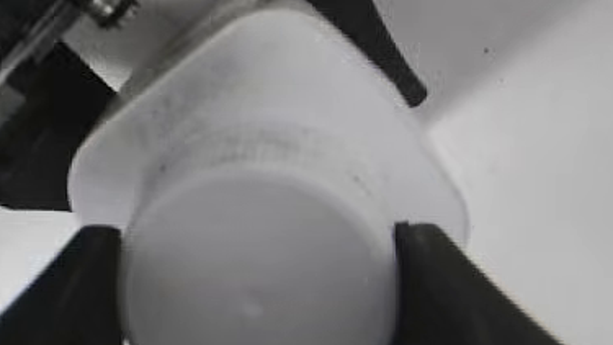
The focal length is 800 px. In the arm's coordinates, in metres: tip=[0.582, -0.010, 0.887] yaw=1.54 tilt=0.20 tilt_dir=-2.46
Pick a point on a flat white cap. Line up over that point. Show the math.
Flat white cap: at (255, 313)
Where the gripper would land: (259, 286)
Offset right in the picture ~ 0.001 m
Offset up in the picture ~ 0.005 m (measured in the arm's xy plane; from this camera angle, the point appears below the landing spot)
Picture right, in the arm's axes = (cos(yaw), sin(yaw)) = (cos(1.54), sin(1.54)) = (0.031, 1.000)
Picture up, in the arm's axes = (-sin(yaw), cos(yaw)) = (-1.000, 0.031)
Move = offset right * picture right + offset up * picture up = 0.001 * (0.031, 1.000) + 0.005 * (-1.000, 0.031) = (-0.005, 0.001) m
Goal = tip + move = (0.582, -0.010) + (-0.005, 0.001) = (0.577, -0.009) m
Distance to move = sqrt((-0.005)**2 + 0.001**2) = 0.005 m
Lined up before the move (within 0.02 m)? 0.005 < 0.02, so yes
